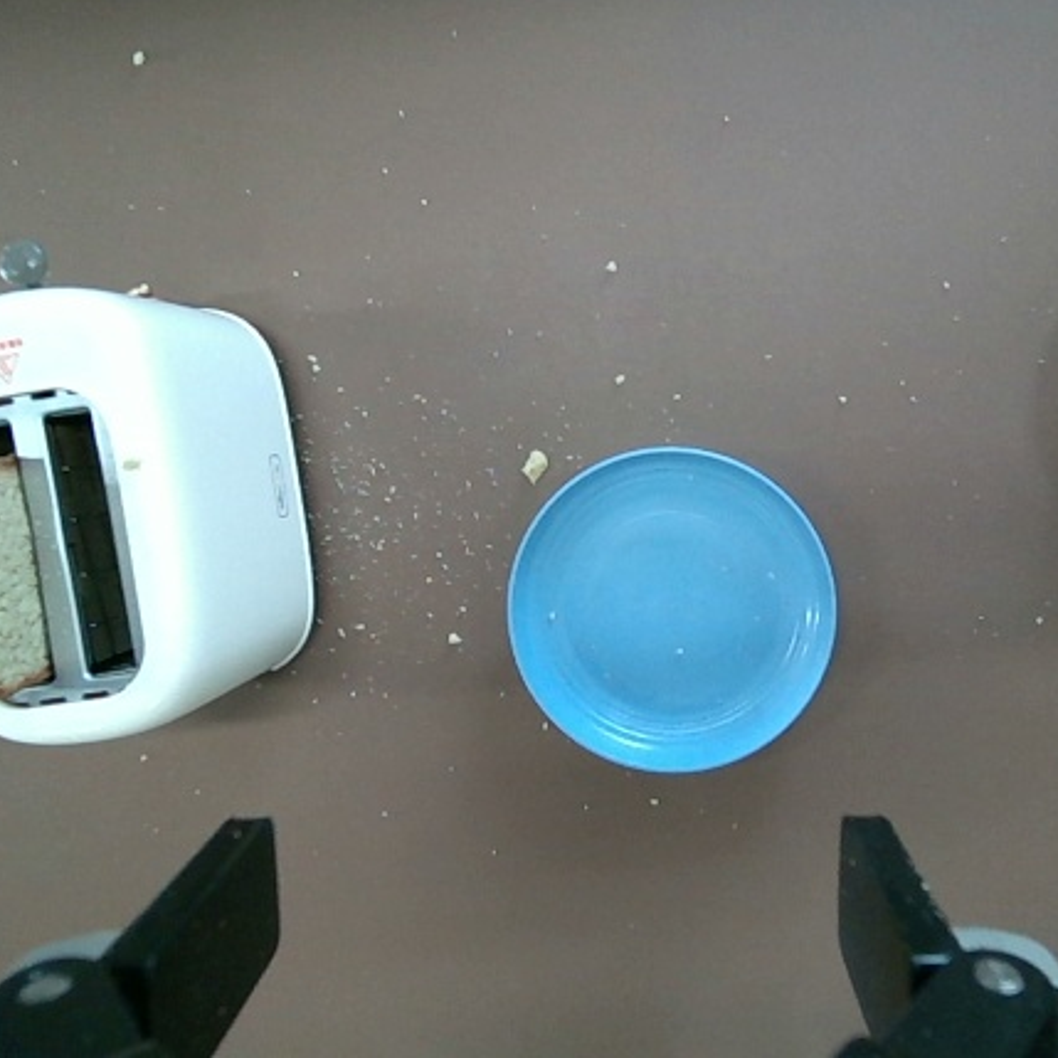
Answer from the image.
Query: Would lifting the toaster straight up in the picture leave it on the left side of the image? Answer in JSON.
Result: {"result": "yes"}
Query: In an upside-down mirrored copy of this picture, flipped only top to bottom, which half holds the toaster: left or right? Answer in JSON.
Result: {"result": "left"}
